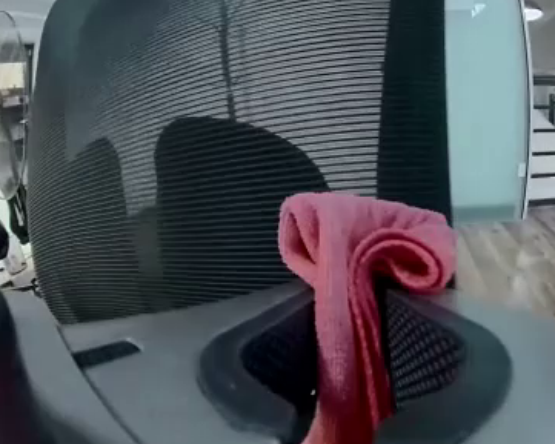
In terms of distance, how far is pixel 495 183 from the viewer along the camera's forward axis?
3.195 ft

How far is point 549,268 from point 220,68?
1.429 m

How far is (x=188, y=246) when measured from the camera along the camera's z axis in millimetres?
176

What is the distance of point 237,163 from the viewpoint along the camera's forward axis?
150mm

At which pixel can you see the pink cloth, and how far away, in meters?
[357,278], 0.088 meters

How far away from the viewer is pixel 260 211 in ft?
0.495

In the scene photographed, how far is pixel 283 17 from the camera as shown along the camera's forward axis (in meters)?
0.130

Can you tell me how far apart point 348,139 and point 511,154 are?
1514 mm

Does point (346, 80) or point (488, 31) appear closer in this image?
point (346, 80)

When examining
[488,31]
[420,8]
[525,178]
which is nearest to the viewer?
[420,8]

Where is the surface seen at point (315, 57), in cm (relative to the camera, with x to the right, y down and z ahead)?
(1.9, -10.8, 12.9)

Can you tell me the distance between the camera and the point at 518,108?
711 millimetres

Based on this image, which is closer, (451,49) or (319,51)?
(319,51)

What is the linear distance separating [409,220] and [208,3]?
0.231 metres

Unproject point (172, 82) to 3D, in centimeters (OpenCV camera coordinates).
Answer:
(-9.1, -10.4, 16.9)

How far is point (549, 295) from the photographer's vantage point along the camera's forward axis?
54.2 cm

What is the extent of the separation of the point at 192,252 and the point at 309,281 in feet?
0.342

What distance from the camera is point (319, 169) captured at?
0.134 metres
